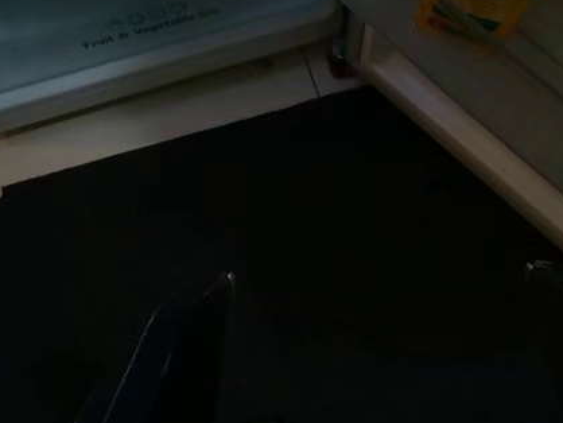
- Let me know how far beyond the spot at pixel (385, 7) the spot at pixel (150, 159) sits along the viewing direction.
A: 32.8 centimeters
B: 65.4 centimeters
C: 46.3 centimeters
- A
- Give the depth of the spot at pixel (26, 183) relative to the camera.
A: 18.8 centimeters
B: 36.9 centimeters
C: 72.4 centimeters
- C
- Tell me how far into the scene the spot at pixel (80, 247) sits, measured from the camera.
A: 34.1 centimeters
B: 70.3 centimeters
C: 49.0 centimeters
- B
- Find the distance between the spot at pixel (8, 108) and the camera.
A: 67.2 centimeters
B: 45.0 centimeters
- A
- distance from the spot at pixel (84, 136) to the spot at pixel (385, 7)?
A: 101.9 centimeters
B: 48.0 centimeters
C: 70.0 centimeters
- B
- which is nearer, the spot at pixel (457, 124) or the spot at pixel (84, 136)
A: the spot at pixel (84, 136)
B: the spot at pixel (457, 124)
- B
